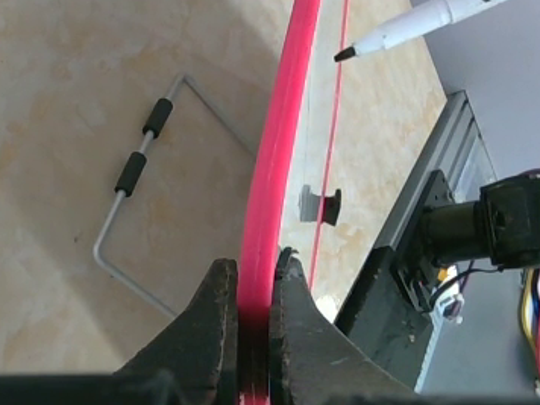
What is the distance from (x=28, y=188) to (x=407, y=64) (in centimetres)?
55.5

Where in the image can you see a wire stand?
(132, 172)

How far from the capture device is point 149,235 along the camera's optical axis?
0.343m

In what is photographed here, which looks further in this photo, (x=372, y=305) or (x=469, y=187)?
(x=469, y=187)

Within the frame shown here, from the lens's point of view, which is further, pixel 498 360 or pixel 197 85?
pixel 498 360

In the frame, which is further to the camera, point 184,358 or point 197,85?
point 197,85

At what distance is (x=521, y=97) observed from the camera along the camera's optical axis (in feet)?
2.761

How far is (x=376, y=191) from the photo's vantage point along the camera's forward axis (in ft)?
1.970

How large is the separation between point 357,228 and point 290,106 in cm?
42.8

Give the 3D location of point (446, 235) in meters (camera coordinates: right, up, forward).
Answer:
(0.184, -0.035, 0.624)

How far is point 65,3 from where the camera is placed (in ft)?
1.052

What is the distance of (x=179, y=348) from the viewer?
9.4 centimetres

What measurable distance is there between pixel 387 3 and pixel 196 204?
453 millimetres

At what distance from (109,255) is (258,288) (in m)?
0.225

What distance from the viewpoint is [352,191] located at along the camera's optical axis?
21.92 inches

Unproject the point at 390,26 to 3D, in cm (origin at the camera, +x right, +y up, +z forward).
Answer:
(3.7, 5.3, 18.0)

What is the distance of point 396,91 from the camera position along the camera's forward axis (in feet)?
2.258

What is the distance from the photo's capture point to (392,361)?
54.9 centimetres
